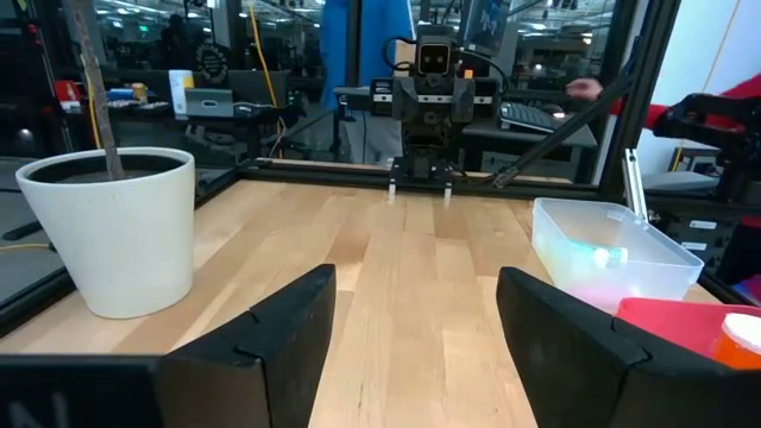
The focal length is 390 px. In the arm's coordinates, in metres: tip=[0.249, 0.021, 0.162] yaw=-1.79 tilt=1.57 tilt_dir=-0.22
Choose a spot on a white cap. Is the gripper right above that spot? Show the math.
White cap: at (741, 326)
Going straight down, the gripper lands: below the picture
Error right in the picture ≈ 0.262 m
Error up in the picture ≈ 0.143 m
Picture right, in the arm's axes = (cos(yaw), sin(yaw)) = (cos(-1.79), sin(-1.79)) = (-0.217, -0.976)
Picture up, in the arm's axes = (-sin(yaw), cos(yaw)) = (0.976, -0.217)
Move = error right × picture right + error up × picture up = 0.262 × (-0.217, -0.976) + 0.143 × (0.976, -0.217) = (0.083, -0.287) m
Target = tip + move = (0.249, 0.021) + (0.083, -0.287) = (0.332, -0.266) m
Distance to move = √(0.083² + (-0.287)²) = 0.299 m
Lined up (within 0.02 m)? 0.299 ≥ 0.02, so no
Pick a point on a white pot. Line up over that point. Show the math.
White pot: at (117, 224)
Going straight down, the gripper lands: below the picture
Error right in the picture ≈ -0.230 m
Error up in the picture ≈ 0.200 m
Picture right, in the arm's axes = (cos(yaw), sin(yaw)) = (cos(-1.79), sin(-1.79)) = (-0.217, -0.976)
Picture up, in the arm's axes = (-sin(yaw), cos(yaw)) = (0.976, -0.217)
Move = error right × picture right + error up × picture up = -0.230 × (-0.217, -0.976) + 0.200 × (0.976, -0.217) = (0.245, 0.181) m
Target = tip + move = (0.249, 0.021) + (0.245, 0.181) = (0.494, 0.202) m
Distance to move = √(0.245² + 0.181²) = 0.305 m
Already lined up (within 0.02 m)? 0.305 ≥ 0.02, so no
